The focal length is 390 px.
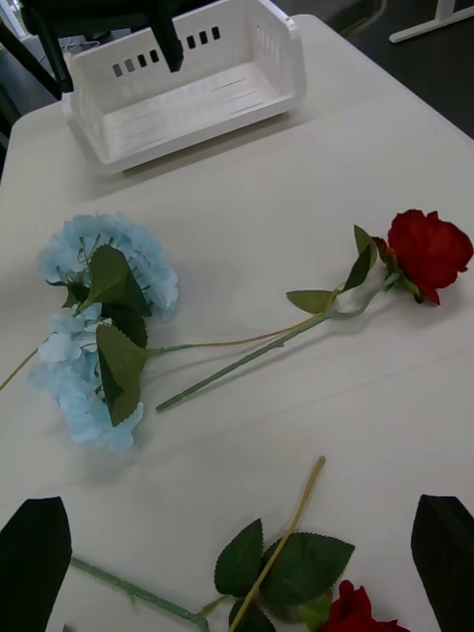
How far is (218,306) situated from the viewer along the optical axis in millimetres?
449

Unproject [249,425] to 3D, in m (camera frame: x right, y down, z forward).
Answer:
(0.016, 0.100, 0.361)

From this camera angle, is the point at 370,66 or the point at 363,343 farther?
the point at 370,66

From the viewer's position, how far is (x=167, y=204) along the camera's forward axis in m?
0.583

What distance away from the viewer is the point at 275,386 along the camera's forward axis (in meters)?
0.377

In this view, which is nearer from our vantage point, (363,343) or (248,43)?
(363,343)

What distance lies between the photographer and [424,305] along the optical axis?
39.2 centimetres

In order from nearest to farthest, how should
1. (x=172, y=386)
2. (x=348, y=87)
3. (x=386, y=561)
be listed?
(x=386, y=561) → (x=172, y=386) → (x=348, y=87)

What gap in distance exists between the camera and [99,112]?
0.766 metres

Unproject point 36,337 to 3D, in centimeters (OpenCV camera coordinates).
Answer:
(-24.7, 2.5, 48.7)

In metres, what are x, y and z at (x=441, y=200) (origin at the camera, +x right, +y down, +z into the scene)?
(0.254, -0.141, 0.466)

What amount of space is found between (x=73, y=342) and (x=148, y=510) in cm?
16.7

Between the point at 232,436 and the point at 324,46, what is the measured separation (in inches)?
31.22

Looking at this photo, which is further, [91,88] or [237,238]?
[91,88]

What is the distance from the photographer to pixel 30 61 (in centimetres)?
114.6

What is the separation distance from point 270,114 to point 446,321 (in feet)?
1.432

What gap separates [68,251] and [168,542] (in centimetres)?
32.6

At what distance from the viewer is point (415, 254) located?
0.354 meters

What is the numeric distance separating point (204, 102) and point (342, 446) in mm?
670

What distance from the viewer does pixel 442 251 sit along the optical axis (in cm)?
35.3

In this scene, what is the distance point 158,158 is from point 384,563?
639mm

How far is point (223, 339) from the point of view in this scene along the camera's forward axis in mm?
422

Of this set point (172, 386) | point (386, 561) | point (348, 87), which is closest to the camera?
point (386, 561)
